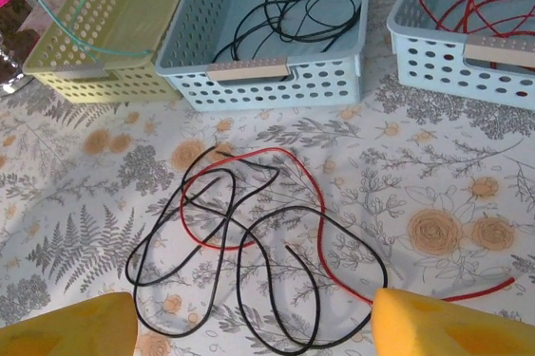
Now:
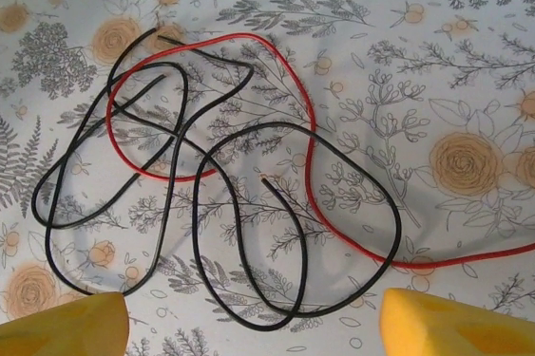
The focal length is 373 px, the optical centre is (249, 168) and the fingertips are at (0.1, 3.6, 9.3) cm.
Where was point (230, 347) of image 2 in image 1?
out of view
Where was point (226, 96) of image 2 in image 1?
[261, 190]
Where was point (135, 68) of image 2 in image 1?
[200, 173]
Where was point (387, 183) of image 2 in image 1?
[377, 248]
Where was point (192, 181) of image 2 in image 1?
[237, 249]
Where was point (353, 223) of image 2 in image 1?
[353, 278]
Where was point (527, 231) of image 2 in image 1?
[484, 280]
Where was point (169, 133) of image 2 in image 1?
[222, 216]
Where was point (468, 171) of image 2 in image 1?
[436, 237]
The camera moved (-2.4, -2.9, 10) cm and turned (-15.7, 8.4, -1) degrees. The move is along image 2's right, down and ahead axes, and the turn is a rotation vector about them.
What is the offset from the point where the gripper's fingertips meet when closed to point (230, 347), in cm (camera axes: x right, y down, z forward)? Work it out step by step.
In image 1: out of view, so can't triangulate
Depth: about 21.8 cm
Right of the camera = (x - centre x) * depth / focal length = (230 - 249) * 21.8 / 373 = -1.1 cm
Down from the camera = (y - centre y) * depth / focal length = (347 - 168) * 21.8 / 373 = 10.5 cm
Offset = (right, down, depth) - fingertips = (-1.1, 10.5, 21.8) - (0.1, 3.6, 9.3) = (-1.2, 6.9, 12.5) cm
Is that point where the fingertips would close? no
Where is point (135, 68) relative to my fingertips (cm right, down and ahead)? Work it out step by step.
In image 1: (200, 173)
Lens distortion: small
Corrected for the turn = (200, 173) rotated by (15.7, -8.4, 1) degrees = (141, 65)
Disparity in x = 141 - 135 = 6 px, too small to triangulate
Depth: about 27.0 cm
Right of the camera = (x - centre x) * depth / focal length = (135 - 249) * 27.0 / 373 = -8.3 cm
Down from the camera = (y - centre y) * depth / focal length = (68 - 168) * 27.0 / 373 = -7.2 cm
Offset = (right, down, depth) - fingertips = (-8.3, -7.2, 27.0) - (0.1, 3.6, 9.3) = (-8.4, -10.8, 17.7) cm
Is that point where the fingertips would close? no
